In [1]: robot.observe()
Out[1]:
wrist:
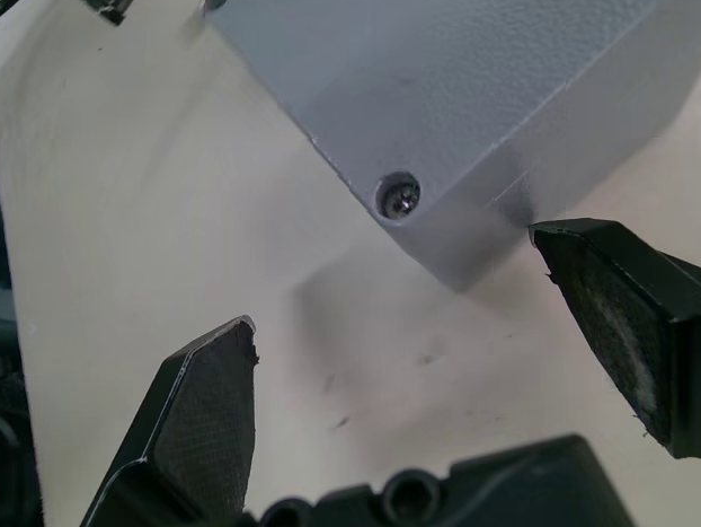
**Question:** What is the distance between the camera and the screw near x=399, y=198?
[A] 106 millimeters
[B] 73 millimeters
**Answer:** [B]

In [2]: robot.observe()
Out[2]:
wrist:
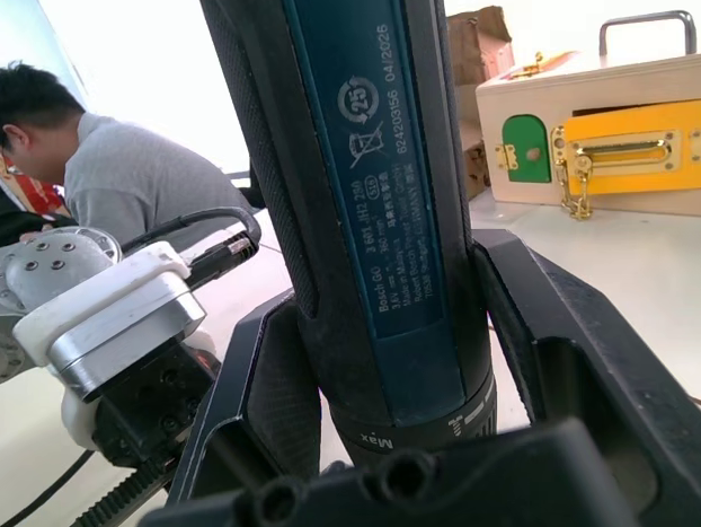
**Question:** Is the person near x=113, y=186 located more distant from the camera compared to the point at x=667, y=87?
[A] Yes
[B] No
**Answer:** [A]

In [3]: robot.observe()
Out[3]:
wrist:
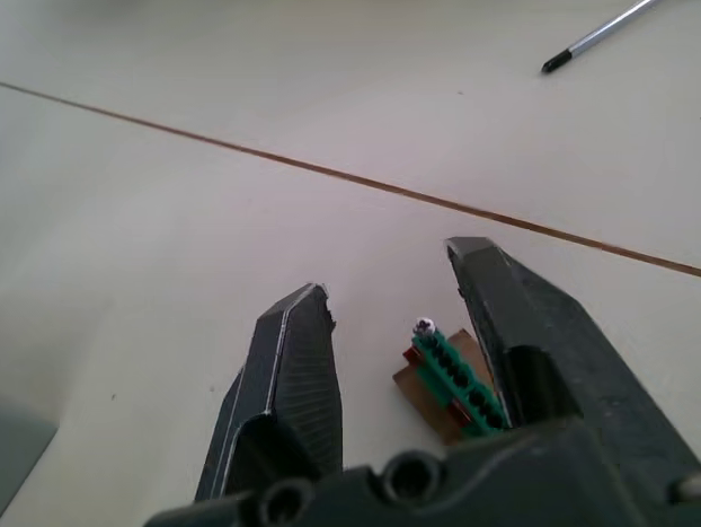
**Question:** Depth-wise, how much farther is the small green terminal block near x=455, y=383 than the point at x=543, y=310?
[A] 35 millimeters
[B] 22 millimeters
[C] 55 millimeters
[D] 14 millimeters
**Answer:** [C]

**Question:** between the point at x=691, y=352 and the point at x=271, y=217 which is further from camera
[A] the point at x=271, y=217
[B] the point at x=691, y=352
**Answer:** [A]

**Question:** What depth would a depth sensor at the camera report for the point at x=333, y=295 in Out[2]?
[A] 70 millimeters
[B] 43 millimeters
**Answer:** [A]

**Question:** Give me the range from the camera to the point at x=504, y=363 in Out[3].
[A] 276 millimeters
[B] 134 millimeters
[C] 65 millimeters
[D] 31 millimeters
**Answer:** [C]

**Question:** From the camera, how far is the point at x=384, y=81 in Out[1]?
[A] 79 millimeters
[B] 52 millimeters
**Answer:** [A]

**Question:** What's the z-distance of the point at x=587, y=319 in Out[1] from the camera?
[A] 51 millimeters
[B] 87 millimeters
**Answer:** [B]

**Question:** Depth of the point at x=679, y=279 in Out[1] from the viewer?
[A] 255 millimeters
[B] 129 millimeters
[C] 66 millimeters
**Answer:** [C]

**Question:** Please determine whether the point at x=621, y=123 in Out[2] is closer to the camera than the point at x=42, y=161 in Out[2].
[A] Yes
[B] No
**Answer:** [A]

